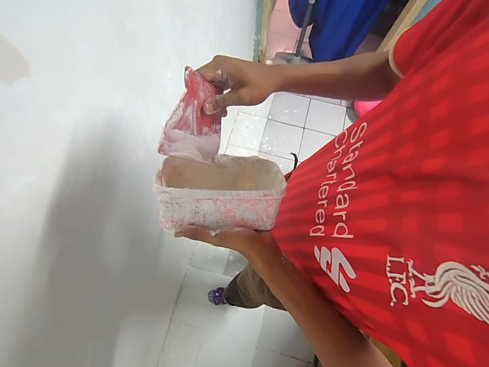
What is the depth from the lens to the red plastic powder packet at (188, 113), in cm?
30.8
